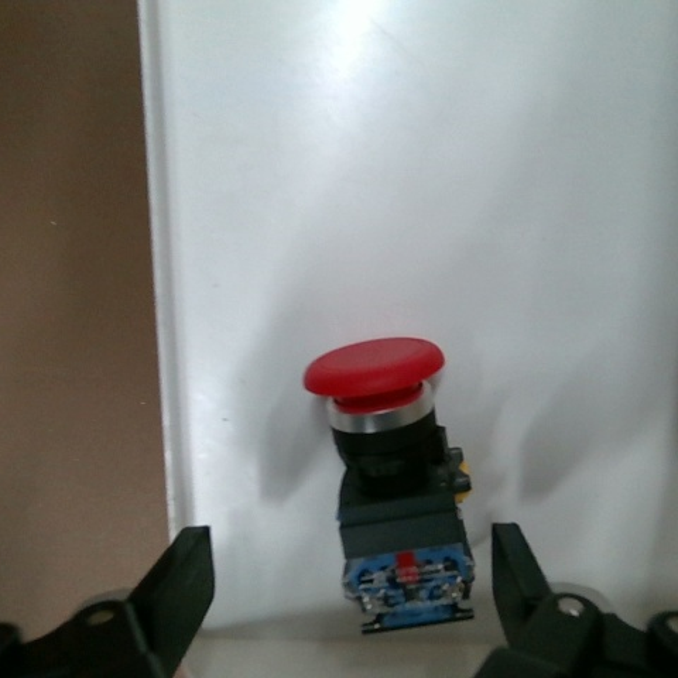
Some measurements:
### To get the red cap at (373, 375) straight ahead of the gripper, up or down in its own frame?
up

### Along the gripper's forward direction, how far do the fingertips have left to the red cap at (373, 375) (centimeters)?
5.3

